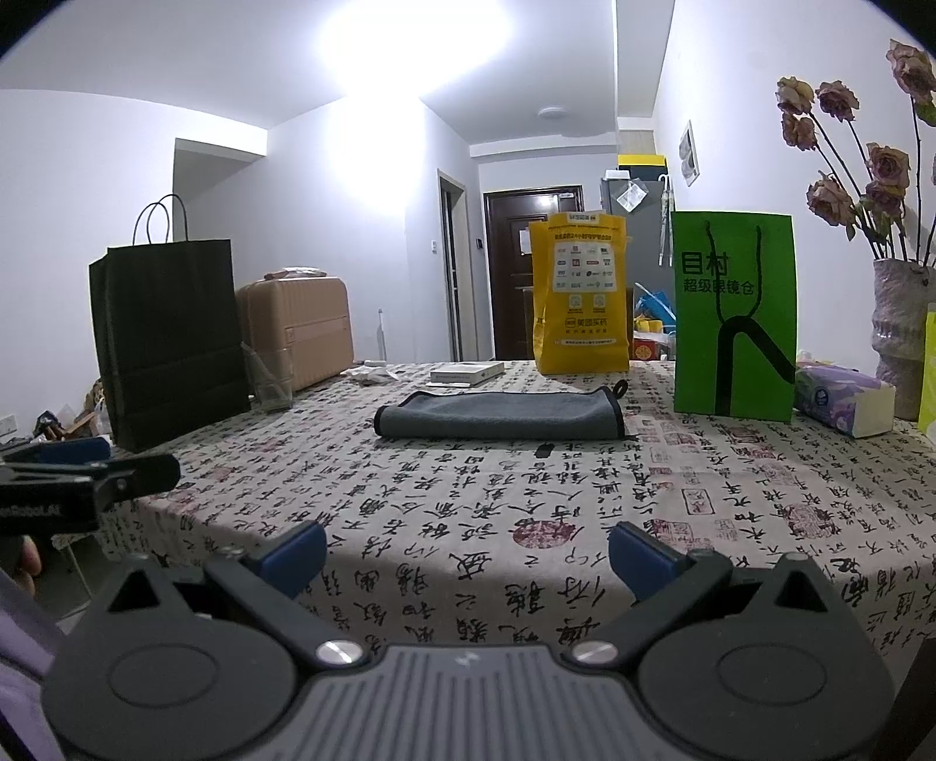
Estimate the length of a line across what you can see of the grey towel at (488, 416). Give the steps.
Actual span ≈ 28.6 cm
Edges: (374, 422), (620, 410)
Span in the image = √((620 − 374)² + (422 − 410)²) = 246 px
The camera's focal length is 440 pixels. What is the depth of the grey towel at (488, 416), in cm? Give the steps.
Depth = focal length × actual span ÷ span in the image = 440 × 28.6 ÷ 246 = 51.2 cm
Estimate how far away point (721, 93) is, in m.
1.179
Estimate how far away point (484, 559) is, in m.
0.268
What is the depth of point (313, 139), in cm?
294.4
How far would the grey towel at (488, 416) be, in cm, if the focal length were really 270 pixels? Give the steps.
Depth = focal length × actual span ÷ span in the image = 270 × 28.6 ÷ 246 = 31.4 cm
